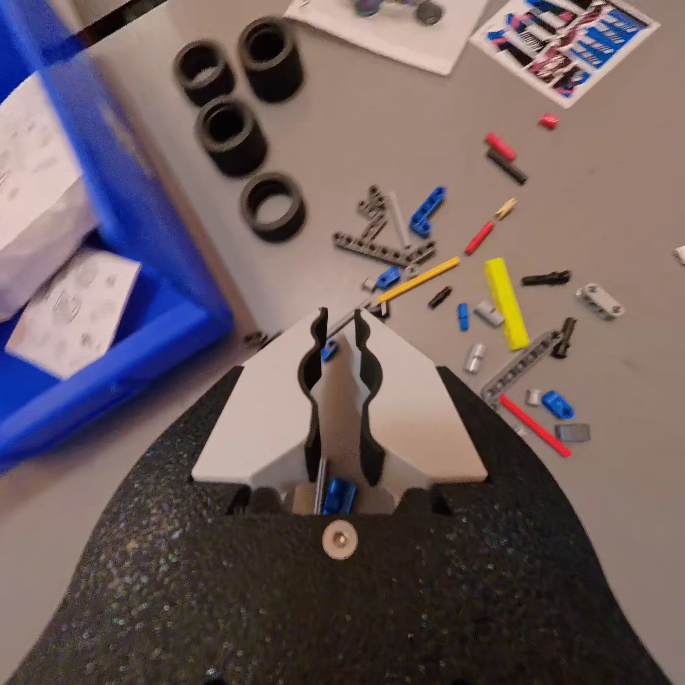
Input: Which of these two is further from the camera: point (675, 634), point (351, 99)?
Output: point (351, 99)
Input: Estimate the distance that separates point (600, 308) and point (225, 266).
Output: approximately 0.23 m
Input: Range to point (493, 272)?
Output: approximately 0.17 m
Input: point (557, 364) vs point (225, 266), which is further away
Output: point (225, 266)
